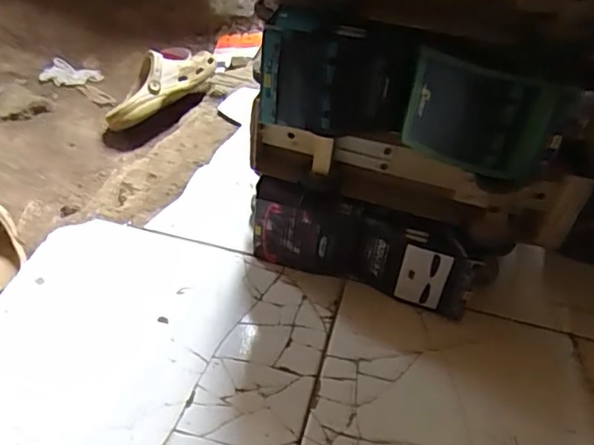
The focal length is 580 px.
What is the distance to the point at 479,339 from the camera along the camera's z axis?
69.0 centimetres

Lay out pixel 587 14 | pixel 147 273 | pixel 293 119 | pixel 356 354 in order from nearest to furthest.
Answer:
pixel 587 14 < pixel 293 119 < pixel 356 354 < pixel 147 273

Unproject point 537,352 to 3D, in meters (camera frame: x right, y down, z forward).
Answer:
(0.279, 0.152, 0.686)

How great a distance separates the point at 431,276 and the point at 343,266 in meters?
0.107

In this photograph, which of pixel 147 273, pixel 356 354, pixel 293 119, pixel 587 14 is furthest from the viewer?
pixel 147 273

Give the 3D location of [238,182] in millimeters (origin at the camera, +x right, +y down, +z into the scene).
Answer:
(-89, -60, 870)

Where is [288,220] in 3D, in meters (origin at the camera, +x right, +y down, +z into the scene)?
(-0.010, -0.002, 0.688)

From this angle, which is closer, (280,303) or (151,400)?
(151,400)

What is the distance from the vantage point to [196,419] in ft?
1.947

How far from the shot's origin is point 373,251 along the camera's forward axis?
2.263 ft

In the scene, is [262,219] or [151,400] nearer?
[151,400]

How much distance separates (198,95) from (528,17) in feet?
2.248

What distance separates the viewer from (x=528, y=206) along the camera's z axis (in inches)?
25.32

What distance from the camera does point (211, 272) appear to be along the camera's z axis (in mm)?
733

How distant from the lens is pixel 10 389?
24.06 inches

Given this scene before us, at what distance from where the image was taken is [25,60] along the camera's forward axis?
1126 millimetres

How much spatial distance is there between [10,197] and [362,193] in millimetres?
584

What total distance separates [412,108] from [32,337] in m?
0.490

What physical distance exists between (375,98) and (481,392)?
1.108ft

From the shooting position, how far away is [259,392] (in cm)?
61.9

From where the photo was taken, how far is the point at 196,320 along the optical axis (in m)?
0.678

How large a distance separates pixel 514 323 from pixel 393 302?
14.9 cm

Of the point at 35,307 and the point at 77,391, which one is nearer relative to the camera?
the point at 77,391
